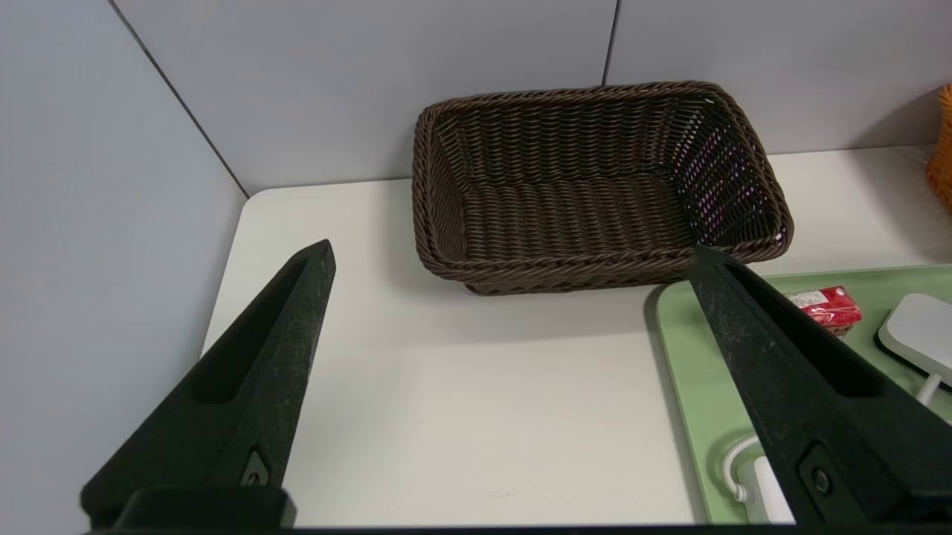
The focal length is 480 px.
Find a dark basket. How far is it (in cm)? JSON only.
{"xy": [576, 180], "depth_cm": 52.6}
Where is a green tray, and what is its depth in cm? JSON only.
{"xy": [715, 418], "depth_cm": 38.8}
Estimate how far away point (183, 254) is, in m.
0.452
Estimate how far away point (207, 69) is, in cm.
43.2
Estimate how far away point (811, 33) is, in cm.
42.0
